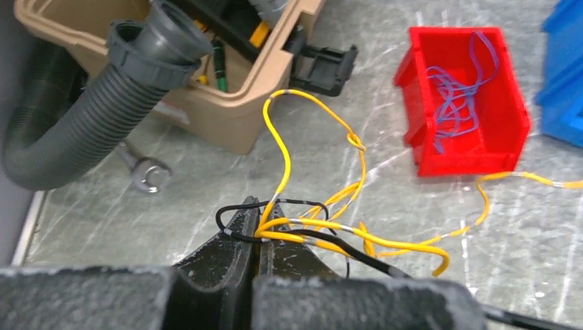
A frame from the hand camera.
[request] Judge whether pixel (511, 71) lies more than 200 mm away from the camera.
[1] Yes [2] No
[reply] [1] Yes
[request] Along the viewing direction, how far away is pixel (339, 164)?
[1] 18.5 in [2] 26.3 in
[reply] [1] 18.5 in
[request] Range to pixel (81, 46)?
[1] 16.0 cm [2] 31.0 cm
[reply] [2] 31.0 cm
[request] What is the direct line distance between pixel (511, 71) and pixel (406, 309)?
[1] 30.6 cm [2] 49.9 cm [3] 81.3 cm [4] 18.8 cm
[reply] [2] 49.9 cm
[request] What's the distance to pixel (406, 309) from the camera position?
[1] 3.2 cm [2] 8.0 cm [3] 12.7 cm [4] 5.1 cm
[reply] [1] 3.2 cm
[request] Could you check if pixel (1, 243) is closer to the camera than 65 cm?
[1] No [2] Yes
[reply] [2] Yes
